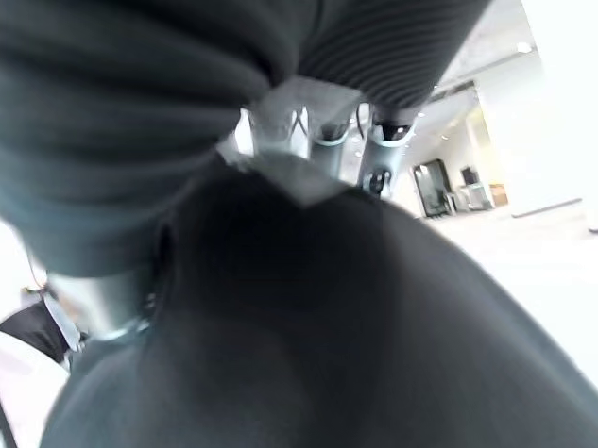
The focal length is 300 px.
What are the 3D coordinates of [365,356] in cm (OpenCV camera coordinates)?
(1.8, 3.6, 8.1)

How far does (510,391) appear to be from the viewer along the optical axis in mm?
83

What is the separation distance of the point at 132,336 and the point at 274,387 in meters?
0.048

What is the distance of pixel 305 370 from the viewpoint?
7.5cm

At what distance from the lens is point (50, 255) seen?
7.0 cm

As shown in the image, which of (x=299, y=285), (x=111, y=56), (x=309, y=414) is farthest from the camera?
(x=299, y=285)

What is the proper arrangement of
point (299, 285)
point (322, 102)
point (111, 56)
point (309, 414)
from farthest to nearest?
1. point (322, 102)
2. point (299, 285)
3. point (309, 414)
4. point (111, 56)

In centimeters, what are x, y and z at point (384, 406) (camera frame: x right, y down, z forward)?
(2.1, 4.6, 7.4)

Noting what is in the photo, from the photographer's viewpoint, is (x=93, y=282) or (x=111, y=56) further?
(x=93, y=282)

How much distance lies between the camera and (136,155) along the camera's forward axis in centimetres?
6.1

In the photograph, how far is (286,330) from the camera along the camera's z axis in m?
0.082

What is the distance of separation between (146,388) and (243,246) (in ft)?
0.154

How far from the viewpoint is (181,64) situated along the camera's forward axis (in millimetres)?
54

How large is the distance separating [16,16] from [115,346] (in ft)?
0.292

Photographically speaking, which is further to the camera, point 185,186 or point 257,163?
point 257,163

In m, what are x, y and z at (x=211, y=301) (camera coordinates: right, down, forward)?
(-0.026, 0.023, 0.086)

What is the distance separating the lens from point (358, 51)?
9.5 cm

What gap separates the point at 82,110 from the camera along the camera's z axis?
0.052m

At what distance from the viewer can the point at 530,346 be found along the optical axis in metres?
0.095

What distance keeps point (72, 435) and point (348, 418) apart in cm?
6.7

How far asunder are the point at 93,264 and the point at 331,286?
2.59 inches

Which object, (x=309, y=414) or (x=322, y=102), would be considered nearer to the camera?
(x=309, y=414)
